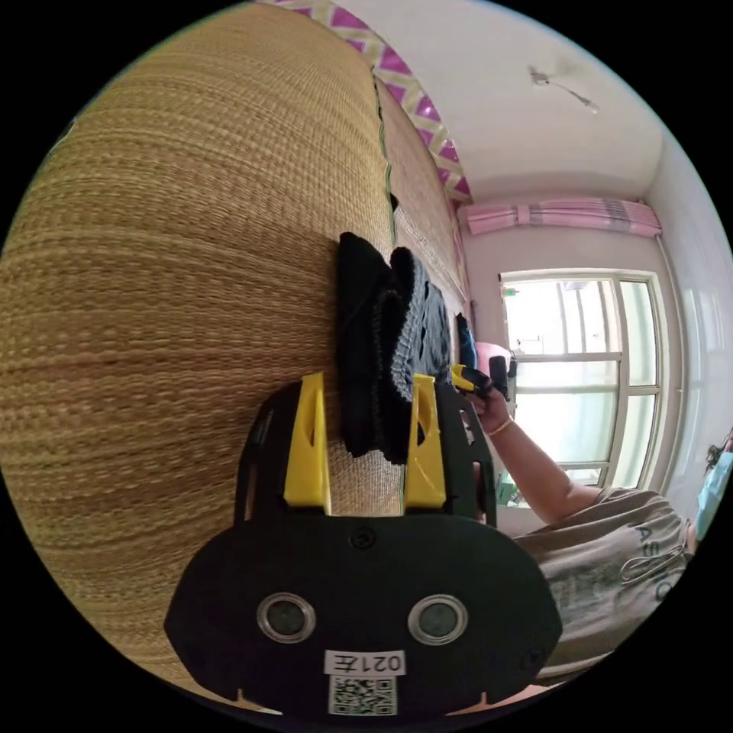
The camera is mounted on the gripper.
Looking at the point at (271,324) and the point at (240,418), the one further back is the point at (271,324).
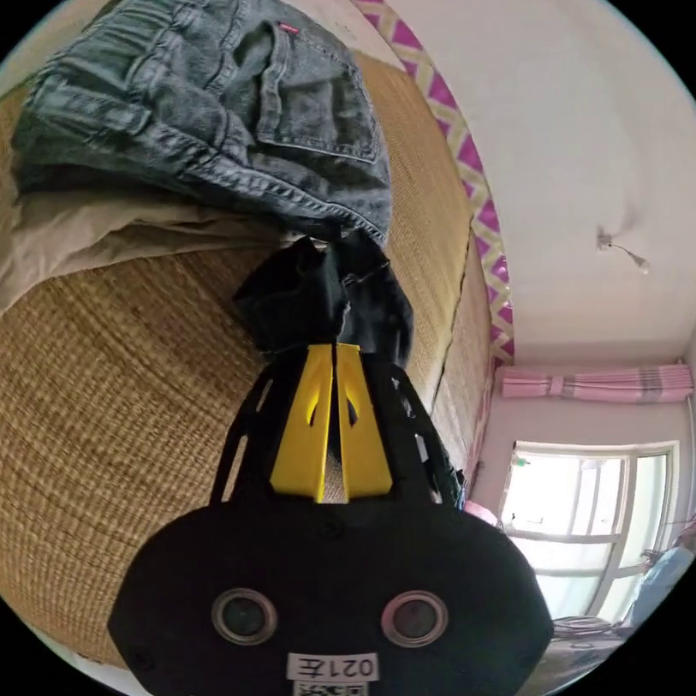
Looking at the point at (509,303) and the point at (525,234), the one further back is the point at (509,303).
